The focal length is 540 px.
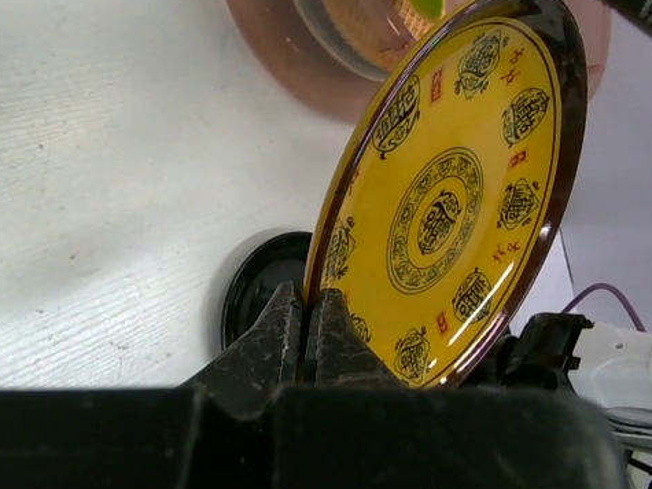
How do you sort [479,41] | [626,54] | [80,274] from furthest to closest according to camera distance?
[626,54] > [80,274] > [479,41]

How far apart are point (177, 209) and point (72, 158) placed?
0.078 meters

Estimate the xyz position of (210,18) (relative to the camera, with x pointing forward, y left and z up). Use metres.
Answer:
(0.409, 0.088, 0.172)

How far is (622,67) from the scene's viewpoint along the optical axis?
2.064 ft

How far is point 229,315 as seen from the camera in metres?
0.396

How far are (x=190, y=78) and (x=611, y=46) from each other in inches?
19.93

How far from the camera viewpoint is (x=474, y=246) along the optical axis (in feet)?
0.726

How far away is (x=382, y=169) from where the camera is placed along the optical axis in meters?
0.158

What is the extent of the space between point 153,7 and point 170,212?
14.5cm

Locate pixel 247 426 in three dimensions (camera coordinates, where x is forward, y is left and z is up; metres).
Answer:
(0.049, 0.007, -0.017)

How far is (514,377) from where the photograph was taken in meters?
0.518

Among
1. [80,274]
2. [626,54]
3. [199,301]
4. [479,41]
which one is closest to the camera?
[479,41]

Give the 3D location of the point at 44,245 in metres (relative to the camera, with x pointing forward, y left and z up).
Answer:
(0.327, 0.171, 0.000)

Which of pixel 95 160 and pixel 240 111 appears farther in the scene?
pixel 240 111

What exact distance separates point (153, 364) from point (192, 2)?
265 mm

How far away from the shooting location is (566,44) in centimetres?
17.9

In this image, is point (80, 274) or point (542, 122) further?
point (80, 274)

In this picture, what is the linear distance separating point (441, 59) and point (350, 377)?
4.15 inches

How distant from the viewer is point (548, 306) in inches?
29.81

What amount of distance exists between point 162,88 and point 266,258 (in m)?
0.145

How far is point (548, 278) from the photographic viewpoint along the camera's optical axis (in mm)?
759

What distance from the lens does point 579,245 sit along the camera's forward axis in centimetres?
76.6
